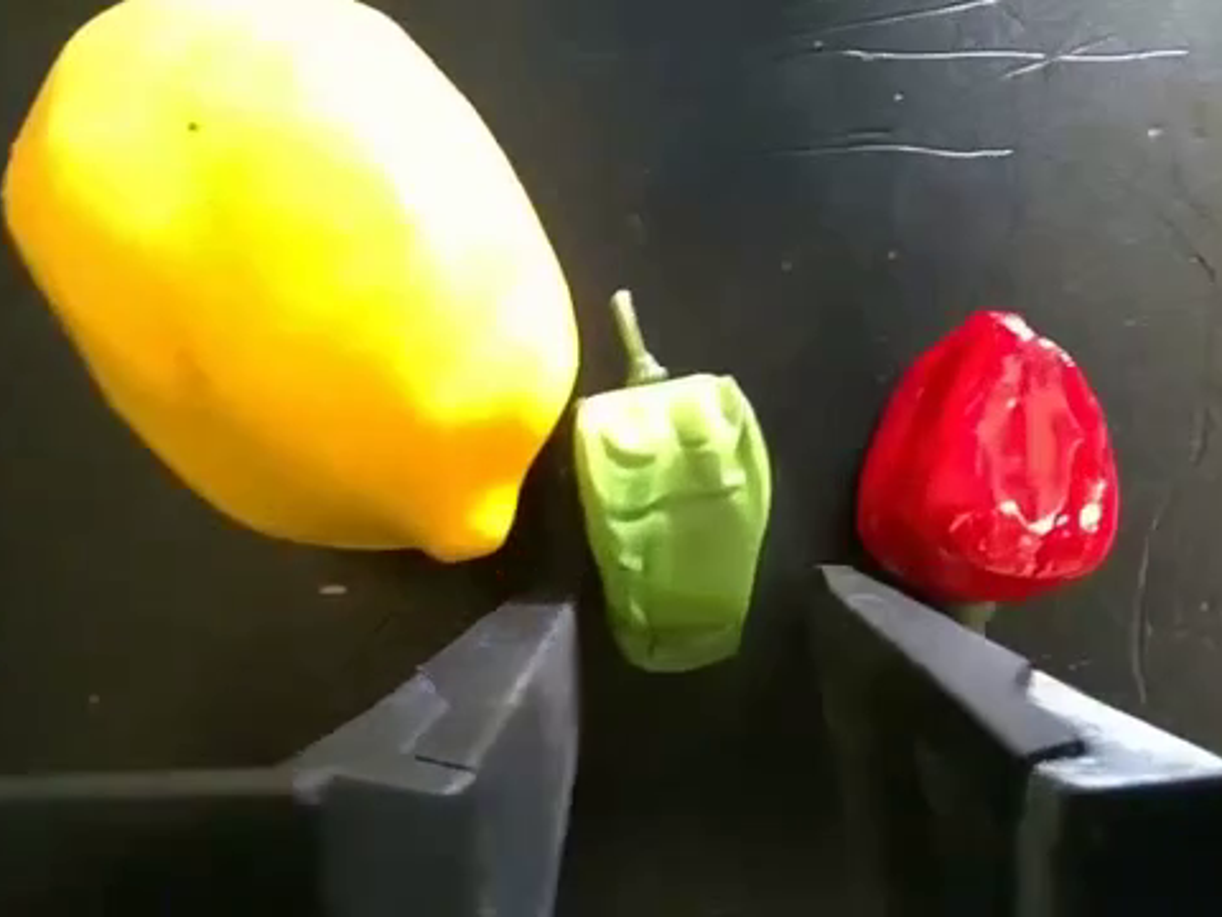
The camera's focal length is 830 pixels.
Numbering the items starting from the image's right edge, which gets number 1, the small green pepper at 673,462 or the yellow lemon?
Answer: The small green pepper.
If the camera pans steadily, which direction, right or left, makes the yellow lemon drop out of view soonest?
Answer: Right.
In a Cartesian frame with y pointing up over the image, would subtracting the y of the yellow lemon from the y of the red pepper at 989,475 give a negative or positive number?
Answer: Negative.
